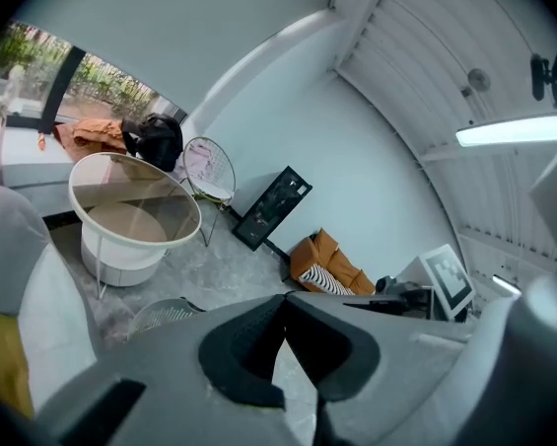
How much distance separates the camera from the basket at <164, 316>? -> 1.5 ft
Let me know the depth of the surface at <262, 145>. -> 6.4 ft
depth of the surface at <421, 234> -> 7.0 ft
